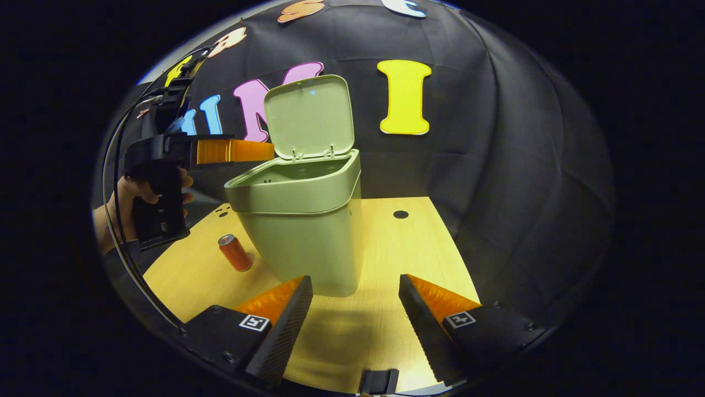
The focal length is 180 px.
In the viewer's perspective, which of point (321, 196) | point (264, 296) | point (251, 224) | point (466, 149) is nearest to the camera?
point (264, 296)

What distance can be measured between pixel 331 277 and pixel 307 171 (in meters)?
0.263

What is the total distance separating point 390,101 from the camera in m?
0.434

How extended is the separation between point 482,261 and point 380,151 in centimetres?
64.7

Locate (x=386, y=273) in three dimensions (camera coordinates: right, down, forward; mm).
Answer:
(80, 182, 380)

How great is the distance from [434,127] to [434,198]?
330 millimetres

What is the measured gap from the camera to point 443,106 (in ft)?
1.373

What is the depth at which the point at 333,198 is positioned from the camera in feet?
0.670

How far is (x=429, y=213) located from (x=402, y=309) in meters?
0.404

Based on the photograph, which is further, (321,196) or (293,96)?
(293,96)

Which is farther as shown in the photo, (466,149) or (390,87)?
(466,149)

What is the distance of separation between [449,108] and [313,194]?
533mm

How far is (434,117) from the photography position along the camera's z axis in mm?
452

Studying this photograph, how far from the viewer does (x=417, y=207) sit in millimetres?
638

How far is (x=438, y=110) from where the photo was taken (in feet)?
1.411

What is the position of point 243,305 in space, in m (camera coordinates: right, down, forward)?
(-0.070, 0.074, 0.080)

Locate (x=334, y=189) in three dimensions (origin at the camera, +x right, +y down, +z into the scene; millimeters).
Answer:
(-21, -19, 201)

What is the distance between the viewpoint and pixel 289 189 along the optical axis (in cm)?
19.5

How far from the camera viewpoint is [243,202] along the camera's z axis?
215mm

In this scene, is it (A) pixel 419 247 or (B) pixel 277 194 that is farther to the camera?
(A) pixel 419 247

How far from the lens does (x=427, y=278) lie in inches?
13.55

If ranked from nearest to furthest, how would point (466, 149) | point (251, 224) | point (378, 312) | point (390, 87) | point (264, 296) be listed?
point (264, 296) < point (251, 224) < point (378, 312) < point (390, 87) < point (466, 149)

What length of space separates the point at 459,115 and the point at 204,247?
1.094 m
